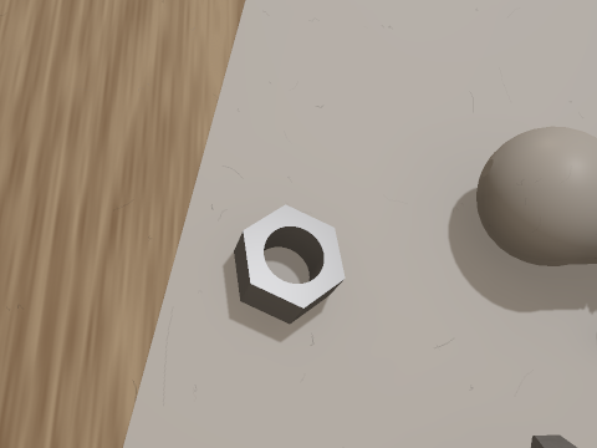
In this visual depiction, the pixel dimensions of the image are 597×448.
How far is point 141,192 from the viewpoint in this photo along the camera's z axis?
21.8 cm

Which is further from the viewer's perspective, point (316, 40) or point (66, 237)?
point (316, 40)

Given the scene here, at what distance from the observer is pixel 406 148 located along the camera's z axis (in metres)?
0.260

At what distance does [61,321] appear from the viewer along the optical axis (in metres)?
0.191

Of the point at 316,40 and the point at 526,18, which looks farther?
the point at 526,18

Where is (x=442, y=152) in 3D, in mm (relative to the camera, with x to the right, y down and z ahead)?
(60, -30, 264)

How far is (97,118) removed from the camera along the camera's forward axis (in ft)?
0.743

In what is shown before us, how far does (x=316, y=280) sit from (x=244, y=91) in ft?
0.297

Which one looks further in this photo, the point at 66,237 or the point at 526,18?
the point at 526,18

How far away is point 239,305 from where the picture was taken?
209 millimetres

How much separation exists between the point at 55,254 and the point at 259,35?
0.128m

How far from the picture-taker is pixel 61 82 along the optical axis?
229mm

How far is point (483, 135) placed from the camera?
0.275m

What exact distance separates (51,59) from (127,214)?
7.2cm

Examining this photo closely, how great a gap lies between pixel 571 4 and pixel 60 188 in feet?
0.906

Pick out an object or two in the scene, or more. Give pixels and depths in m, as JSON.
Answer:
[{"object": "bulb", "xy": [567, 204], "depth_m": 0.209}, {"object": "nut", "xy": [299, 240], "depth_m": 0.216}]

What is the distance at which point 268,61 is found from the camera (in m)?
0.260

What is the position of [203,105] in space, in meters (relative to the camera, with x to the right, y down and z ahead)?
(-0.037, -0.047, 0.242)
